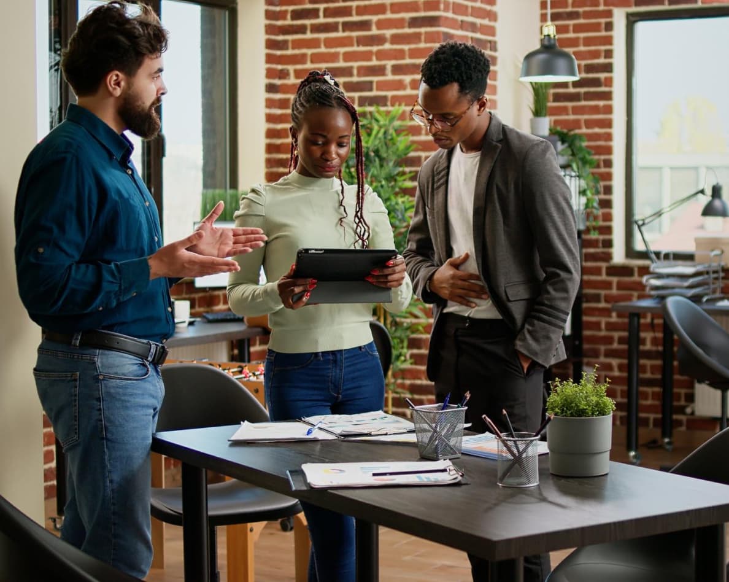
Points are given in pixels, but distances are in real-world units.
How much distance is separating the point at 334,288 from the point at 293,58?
353 cm

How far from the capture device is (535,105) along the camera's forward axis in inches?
231

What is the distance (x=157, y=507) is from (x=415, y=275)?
1.01 meters

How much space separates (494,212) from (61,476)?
2.49m

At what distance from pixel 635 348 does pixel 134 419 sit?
3.83 metres

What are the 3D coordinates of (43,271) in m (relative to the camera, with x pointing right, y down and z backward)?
(-0.65, -0.04, -2.05)

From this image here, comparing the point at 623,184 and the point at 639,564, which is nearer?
the point at 639,564

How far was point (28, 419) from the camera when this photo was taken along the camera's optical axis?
2518 millimetres

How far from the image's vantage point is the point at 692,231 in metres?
6.14

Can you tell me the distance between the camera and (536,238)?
108 inches

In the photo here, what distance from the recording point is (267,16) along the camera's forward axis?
19.0 feet

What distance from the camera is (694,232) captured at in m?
6.13

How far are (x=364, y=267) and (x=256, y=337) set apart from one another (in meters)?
3.11

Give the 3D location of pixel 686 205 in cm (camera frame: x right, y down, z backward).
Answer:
(196, -52, -616)

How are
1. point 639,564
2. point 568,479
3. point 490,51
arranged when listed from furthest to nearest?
point 490,51, point 639,564, point 568,479

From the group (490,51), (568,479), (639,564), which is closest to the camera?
(568,479)

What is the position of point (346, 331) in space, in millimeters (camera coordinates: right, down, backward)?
(-48, 107, -2660)

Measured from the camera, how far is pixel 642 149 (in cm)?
625

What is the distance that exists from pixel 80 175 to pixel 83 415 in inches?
19.7

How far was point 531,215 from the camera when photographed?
274cm

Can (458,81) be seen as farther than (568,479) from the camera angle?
Yes

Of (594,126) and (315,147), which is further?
(594,126)

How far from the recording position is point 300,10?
5.75 metres
